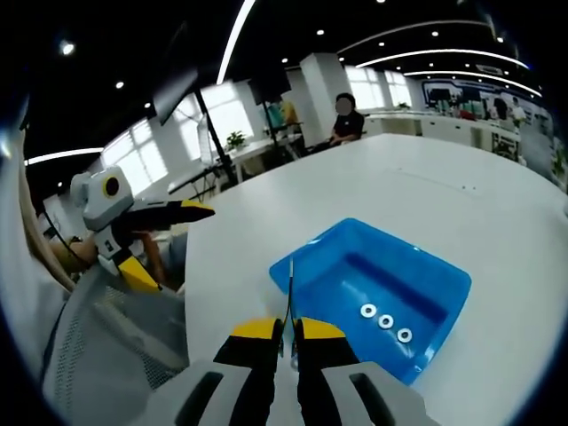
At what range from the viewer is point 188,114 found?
3.035 meters

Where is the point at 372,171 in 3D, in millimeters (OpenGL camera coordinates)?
(242, 156, -474)

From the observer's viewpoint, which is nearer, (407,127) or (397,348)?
(397,348)

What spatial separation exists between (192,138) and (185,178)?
3346 millimetres

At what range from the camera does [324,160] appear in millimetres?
691

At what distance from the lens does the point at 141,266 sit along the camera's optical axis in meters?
0.126

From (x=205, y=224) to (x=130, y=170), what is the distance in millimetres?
4170

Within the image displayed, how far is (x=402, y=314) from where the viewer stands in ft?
0.480

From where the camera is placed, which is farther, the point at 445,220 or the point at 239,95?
the point at 239,95

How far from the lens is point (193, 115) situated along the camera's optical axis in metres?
3.092

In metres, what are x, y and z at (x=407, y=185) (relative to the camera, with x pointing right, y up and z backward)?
(0.278, 0.096, -0.358)

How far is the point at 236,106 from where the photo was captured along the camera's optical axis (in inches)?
133.11

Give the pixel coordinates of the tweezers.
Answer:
(291, 280)

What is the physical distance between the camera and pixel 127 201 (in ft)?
0.600

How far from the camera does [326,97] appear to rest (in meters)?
2.913

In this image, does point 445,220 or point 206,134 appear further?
point 206,134

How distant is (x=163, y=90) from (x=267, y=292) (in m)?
1.095

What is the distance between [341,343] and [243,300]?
7.31 inches
